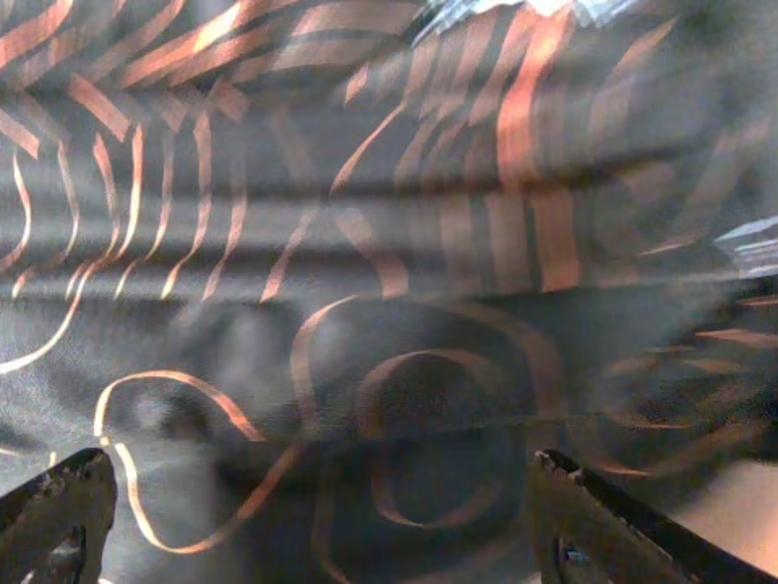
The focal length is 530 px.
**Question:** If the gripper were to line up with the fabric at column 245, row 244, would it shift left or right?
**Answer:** left

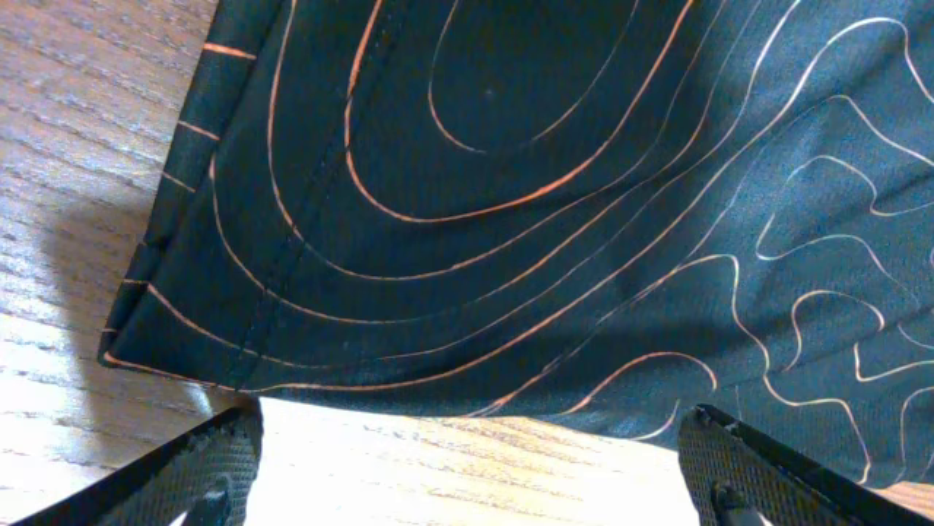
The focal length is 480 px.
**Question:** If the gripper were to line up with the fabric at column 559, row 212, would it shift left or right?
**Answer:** right

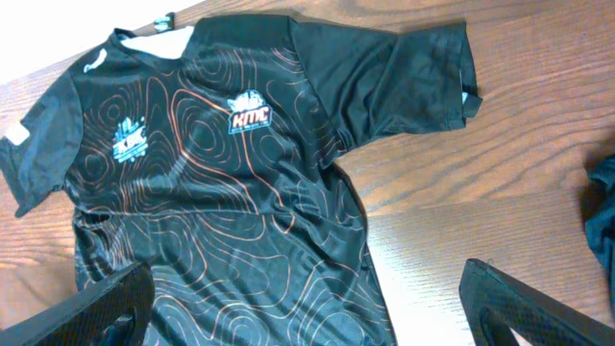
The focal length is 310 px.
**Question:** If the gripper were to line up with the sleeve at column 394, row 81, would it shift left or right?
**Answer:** right

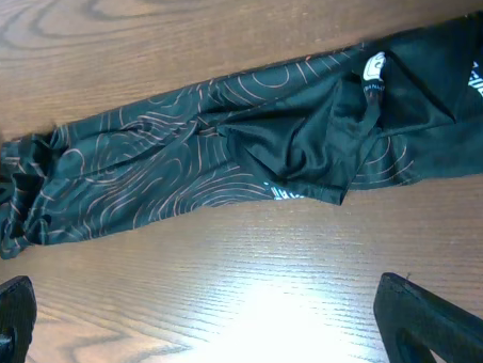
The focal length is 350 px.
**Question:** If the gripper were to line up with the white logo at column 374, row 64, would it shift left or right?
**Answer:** right

